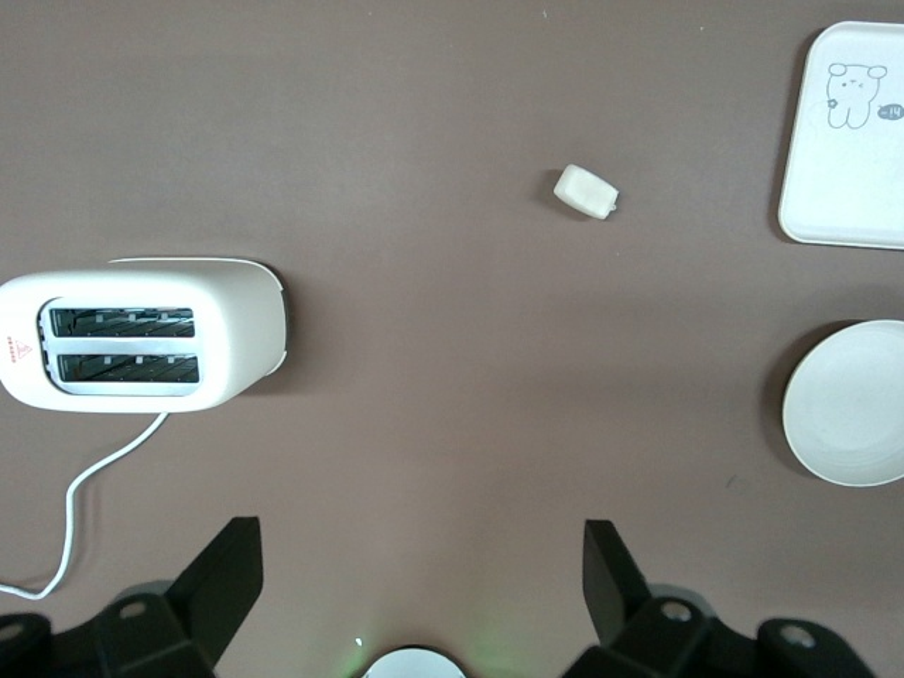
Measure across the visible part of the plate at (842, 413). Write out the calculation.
Physical size ≈ 18.5 cm
Edge pixels: (843, 329), (843, 483)
Size in the image = 483 - 329 = 154 px
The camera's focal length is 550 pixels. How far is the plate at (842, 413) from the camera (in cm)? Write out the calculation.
Distance = focal length · physical size / size in the image = 550 · 18.5 / 154 = 66.1 cm
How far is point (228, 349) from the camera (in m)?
0.491
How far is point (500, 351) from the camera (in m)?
0.638
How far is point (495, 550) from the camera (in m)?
0.691
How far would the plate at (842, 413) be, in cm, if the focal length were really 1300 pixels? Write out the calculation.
Distance = focal length · physical size / size in the image = 1300 · 18.5 / 154 = 156.2 cm
